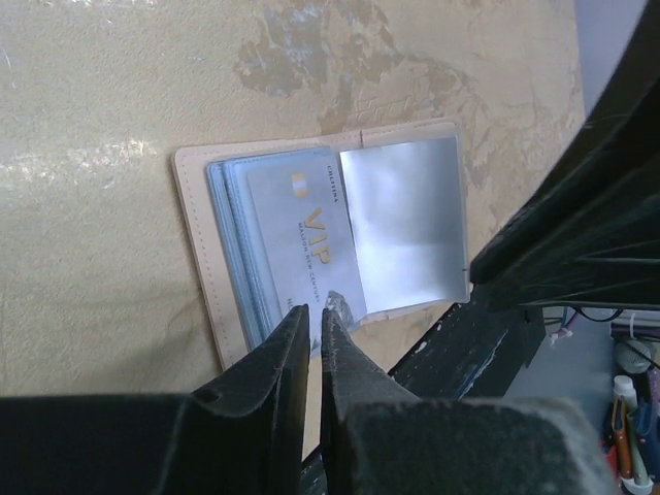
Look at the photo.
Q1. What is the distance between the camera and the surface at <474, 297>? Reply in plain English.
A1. 32.5 centimetres or so.

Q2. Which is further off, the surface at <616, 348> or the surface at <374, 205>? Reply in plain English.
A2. The surface at <616, 348> is deeper.

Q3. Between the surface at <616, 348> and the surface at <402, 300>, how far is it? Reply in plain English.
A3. 66.4 centimetres or so.

